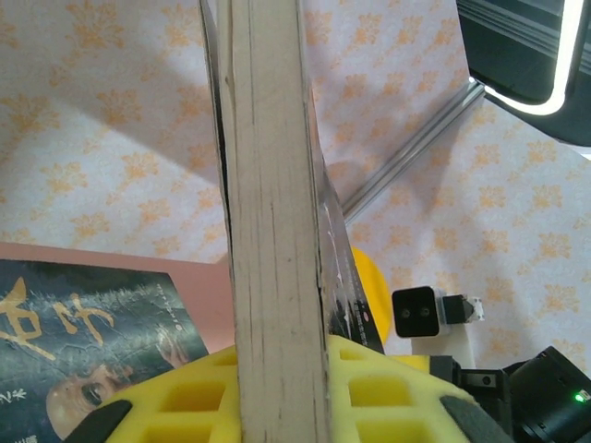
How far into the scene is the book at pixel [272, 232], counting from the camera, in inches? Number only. 2.4
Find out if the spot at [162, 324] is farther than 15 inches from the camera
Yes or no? no
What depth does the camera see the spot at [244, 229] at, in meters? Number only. 0.061
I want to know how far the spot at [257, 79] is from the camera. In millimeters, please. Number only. 63
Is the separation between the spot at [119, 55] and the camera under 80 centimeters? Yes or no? yes
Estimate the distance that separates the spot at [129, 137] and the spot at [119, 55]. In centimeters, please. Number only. 10.6
